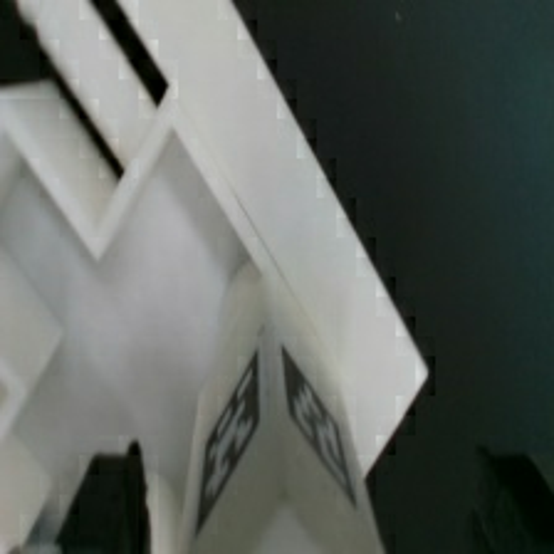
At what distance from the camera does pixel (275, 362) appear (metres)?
0.087 m
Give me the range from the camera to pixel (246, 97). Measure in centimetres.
10.7 cm
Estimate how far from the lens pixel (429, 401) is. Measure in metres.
0.162 m
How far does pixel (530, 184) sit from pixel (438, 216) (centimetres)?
3.6 cm
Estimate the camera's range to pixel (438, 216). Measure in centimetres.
14.9 cm
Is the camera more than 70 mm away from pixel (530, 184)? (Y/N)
Y
